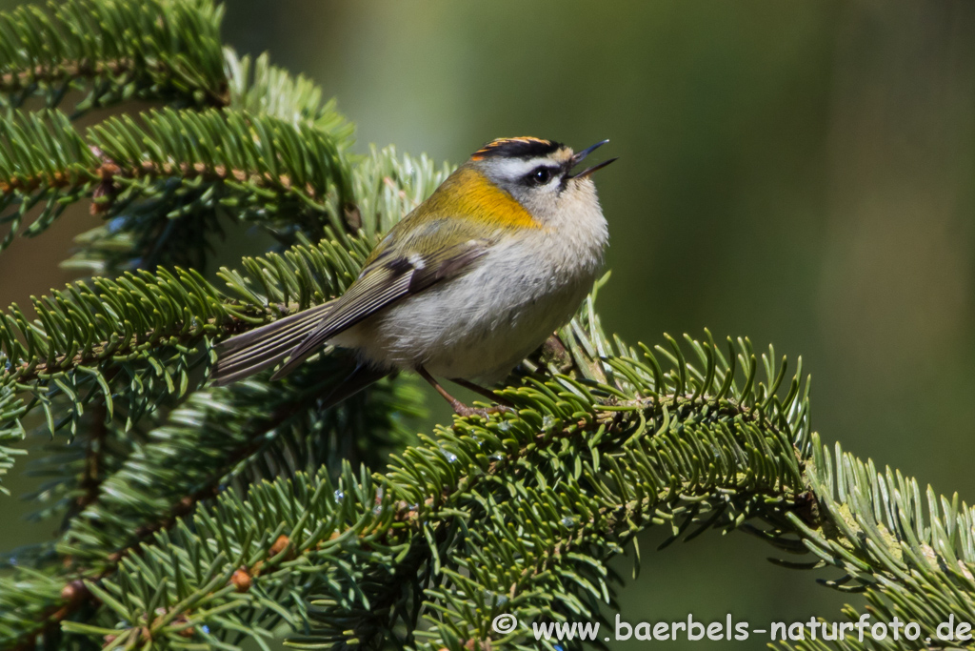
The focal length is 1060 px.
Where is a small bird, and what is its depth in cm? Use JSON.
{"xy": [455, 278], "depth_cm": 22.1}
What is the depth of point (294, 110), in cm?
22.5
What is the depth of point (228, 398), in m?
0.198
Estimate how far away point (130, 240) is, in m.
0.214
